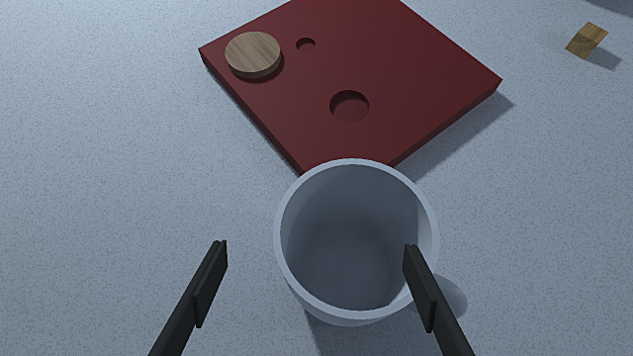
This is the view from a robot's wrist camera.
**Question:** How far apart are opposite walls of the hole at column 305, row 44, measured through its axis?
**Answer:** About 1.8cm.

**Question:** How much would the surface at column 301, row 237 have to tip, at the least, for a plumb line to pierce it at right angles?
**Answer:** About 84°.

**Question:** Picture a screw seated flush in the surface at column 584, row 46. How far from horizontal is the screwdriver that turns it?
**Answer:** About 0°.

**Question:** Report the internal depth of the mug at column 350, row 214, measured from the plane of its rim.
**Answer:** About 8.5cm.

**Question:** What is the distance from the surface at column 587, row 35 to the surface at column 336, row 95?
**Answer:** About 23.2cm.

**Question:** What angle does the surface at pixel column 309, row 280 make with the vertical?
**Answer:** About 90°.

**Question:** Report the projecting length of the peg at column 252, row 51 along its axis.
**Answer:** About 0.7cm.

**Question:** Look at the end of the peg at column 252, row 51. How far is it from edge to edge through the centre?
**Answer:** About 4.6cm.

